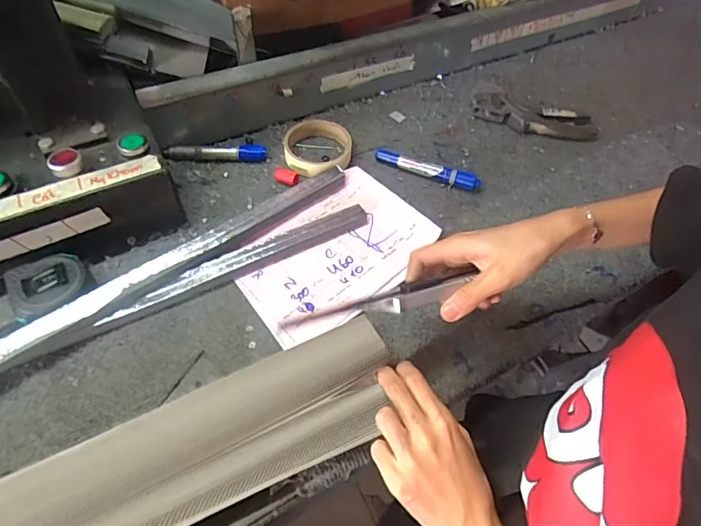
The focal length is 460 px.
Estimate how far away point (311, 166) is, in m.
0.58
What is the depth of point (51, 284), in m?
0.40
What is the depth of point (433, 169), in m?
0.57
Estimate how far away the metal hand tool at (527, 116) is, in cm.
66.1
